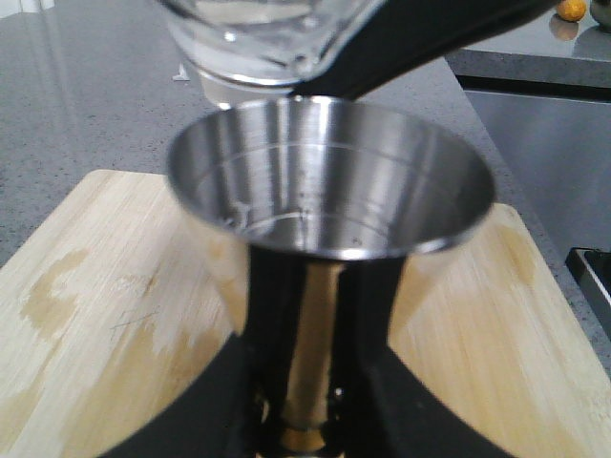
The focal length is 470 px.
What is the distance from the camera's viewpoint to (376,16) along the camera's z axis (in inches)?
3.47

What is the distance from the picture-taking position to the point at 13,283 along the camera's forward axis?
8.62 inches

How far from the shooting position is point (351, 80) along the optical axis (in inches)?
3.67

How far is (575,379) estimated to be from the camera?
0.195 meters

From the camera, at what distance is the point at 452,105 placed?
0.501m

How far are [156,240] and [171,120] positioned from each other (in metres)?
0.200

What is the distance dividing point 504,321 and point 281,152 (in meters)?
0.174

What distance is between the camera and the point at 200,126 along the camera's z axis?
0.076 meters

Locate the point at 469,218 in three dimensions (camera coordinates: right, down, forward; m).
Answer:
(0.024, 0.001, 0.069)

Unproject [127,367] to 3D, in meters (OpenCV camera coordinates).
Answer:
(-0.070, 0.062, 0.186)

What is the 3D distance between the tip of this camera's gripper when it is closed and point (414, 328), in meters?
0.110

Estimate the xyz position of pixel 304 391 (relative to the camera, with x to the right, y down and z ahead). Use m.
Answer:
(0.000, 0.028, 0.074)

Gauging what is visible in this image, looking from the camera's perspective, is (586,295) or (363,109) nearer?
(363,109)

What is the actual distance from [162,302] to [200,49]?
6.13 inches

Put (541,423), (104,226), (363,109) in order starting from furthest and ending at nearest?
(104,226)
(541,423)
(363,109)

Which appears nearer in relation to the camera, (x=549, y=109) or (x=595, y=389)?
(x=595, y=389)

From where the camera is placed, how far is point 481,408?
0.182 metres

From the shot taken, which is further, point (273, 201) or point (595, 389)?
point (595, 389)

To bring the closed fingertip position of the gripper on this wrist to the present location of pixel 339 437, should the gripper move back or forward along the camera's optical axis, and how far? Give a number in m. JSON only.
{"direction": "back", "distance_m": 0.036}

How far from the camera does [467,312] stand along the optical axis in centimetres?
22.3

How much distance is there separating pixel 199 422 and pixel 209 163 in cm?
4.0

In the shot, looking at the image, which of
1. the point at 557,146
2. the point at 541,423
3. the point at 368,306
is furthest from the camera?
the point at 557,146

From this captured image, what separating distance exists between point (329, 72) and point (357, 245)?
3.5 cm

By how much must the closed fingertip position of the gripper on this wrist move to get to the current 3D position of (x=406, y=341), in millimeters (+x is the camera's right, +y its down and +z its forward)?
(44, 24, 90)

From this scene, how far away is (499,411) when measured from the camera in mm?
181

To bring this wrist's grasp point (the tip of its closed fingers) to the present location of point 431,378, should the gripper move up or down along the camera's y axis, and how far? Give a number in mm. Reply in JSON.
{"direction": "down", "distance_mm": 35}
